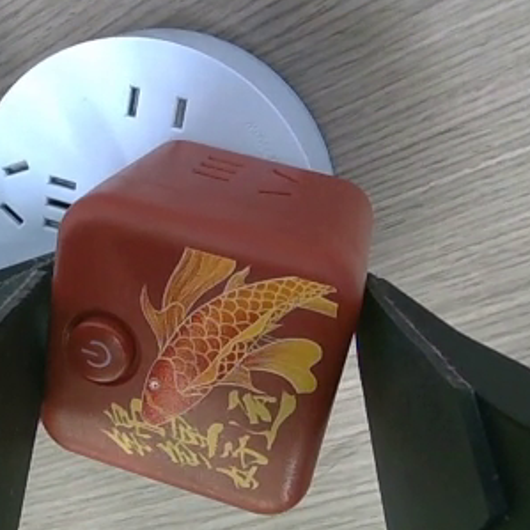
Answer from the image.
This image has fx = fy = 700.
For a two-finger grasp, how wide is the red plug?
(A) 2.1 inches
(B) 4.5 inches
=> (A) 2.1 inches
